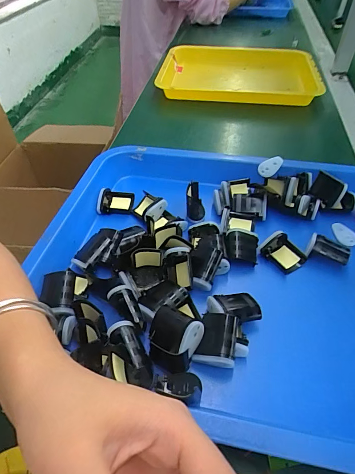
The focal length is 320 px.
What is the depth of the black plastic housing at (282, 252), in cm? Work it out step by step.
Edge pixels: (268, 237), (297, 269)
Actual size ~ 4.7 cm
Size in the image = sqrt((297 - 268)**2 + (269 - 237)**2) = 43 px
Depth = focal length * actual size / size in the image = 320 * 4.7 / 43 = 35.0 cm
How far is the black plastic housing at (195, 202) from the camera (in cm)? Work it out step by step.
Edge pixels: (194, 181), (196, 222)
Actual size ~ 5.1 cm
Size in the image = sqrt((196 - 194)**2 + (222 - 181)**2) = 41 px
Depth = focal length * actual size / size in the image = 320 * 5.1 / 41 = 39.8 cm
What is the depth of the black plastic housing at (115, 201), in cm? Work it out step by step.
Edge pixels: (97, 201), (134, 201)
Actual size ~ 4.8 cm
Size in the image = 134 - 97 = 37 px
Depth = focal length * actual size / size in the image = 320 * 4.8 / 37 = 41.5 cm
